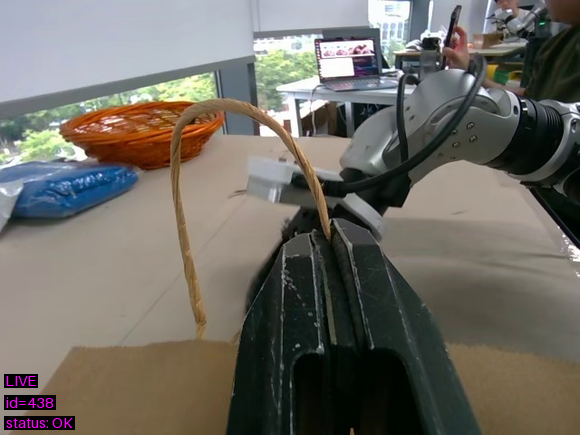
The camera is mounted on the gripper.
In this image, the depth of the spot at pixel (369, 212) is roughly 251 mm.
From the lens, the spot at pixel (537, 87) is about 931 mm away.
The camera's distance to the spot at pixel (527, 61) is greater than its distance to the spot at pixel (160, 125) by 350 mm.
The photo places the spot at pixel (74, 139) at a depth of 552 mm.
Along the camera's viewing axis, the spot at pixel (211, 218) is 441 mm out.
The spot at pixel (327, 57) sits 1463 mm from the camera.
